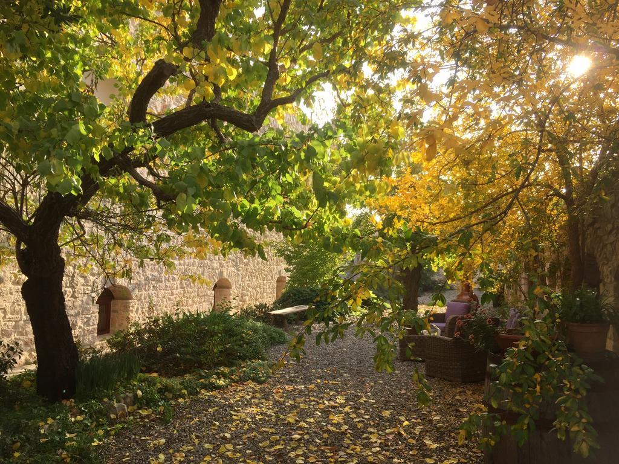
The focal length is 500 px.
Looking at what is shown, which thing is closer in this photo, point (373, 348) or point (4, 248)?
point (4, 248)

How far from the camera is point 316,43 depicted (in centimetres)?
362

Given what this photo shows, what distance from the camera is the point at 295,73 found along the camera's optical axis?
5.96 metres

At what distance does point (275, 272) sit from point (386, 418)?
10.9 m

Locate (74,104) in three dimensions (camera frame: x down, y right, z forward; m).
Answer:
(-0.83, -1.53, 3.23)

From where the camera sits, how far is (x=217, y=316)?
8.42m

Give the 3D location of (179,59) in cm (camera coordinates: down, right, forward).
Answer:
(-145, -109, 417)

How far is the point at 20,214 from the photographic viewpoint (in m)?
5.27

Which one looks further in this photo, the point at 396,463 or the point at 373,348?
the point at 373,348

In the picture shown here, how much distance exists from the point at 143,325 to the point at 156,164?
4687mm

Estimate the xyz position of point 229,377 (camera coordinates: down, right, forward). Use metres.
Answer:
(1.92, -1.05, 6.52)

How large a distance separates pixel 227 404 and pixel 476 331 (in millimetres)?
3171

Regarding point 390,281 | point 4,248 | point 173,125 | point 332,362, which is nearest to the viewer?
point 390,281

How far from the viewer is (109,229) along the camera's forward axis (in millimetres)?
5934

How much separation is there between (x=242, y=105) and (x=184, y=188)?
3.27 meters

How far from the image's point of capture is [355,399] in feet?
19.5

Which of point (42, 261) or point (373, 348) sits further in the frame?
point (373, 348)

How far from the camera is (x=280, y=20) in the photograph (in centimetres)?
434

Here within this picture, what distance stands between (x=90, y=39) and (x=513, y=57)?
390cm

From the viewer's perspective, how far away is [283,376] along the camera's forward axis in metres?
6.99

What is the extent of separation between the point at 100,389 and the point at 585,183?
5.22 meters

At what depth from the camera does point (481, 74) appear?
3.92 m

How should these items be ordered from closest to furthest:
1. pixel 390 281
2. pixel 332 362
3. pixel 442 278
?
1. pixel 390 281
2. pixel 332 362
3. pixel 442 278
